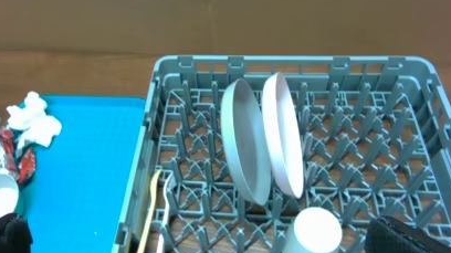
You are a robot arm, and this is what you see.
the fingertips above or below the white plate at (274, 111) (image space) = below
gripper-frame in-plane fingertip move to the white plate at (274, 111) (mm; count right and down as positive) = (97, 130)
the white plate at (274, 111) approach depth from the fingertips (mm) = 343
